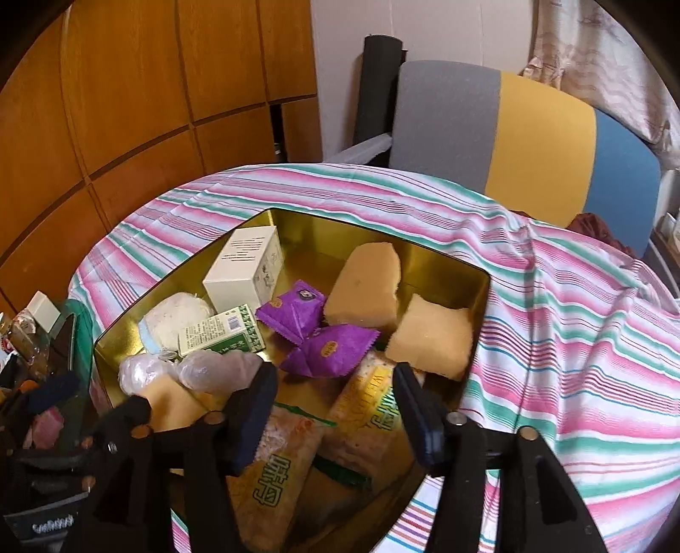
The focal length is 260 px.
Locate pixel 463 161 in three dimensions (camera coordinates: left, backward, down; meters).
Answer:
(-0.447, -0.734, -0.468)

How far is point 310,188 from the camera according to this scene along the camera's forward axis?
1.519 feet

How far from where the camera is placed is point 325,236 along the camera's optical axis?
299mm

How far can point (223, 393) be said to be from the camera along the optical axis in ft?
0.546

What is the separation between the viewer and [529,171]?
608 millimetres

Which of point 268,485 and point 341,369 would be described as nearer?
point 268,485

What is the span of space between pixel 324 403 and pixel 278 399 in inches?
1.46

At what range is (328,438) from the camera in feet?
0.490

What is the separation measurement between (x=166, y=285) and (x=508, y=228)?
0.459 metres

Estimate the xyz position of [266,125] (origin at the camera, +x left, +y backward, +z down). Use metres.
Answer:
(0.280, -0.899, -0.720)

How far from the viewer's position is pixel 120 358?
0.662 feet

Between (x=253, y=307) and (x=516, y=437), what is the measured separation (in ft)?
0.731

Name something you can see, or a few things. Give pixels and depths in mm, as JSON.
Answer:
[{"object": "gold tin box", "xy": [450, 272], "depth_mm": 229}, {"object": "white carton", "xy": [244, 268], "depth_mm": 227}, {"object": "green-white carton", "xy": [219, 332], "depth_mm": 198}]

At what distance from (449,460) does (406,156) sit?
39.08 inches

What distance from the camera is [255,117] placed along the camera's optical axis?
83.1 cm

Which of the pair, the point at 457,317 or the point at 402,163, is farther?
the point at 402,163

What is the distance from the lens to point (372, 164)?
898 millimetres

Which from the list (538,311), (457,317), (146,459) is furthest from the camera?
(538,311)
